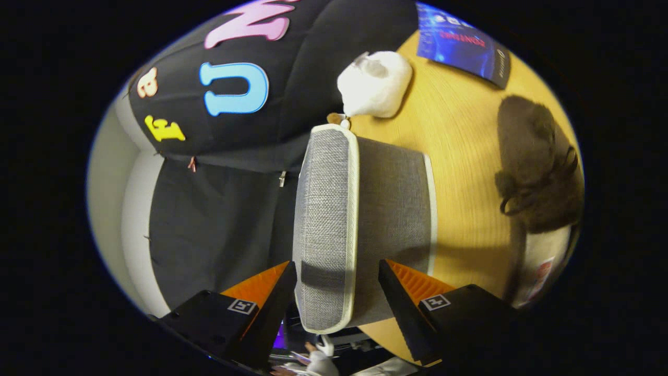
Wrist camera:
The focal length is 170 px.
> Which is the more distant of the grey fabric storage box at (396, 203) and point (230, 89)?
point (230, 89)
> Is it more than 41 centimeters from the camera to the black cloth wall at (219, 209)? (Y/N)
Y
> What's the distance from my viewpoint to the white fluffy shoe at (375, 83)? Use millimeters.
232 millimeters
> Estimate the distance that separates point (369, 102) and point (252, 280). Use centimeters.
33.4 centimeters
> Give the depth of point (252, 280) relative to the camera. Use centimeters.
9.9 centimeters
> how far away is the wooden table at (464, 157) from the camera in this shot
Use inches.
6.7 inches
